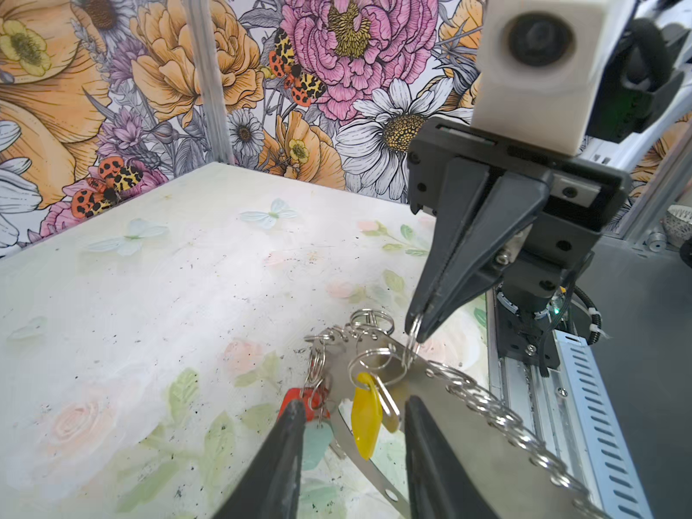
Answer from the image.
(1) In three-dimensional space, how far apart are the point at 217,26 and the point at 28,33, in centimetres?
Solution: roughly 35.6 centimetres
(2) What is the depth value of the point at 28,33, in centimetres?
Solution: I'd estimate 44.8 centimetres.
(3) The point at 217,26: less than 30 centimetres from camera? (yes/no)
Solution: No.
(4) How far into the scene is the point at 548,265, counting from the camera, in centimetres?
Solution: 15.3 centimetres.
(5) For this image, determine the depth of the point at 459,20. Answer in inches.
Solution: 20.6 inches, roughly.
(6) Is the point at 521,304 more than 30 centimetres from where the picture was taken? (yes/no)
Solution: Yes.
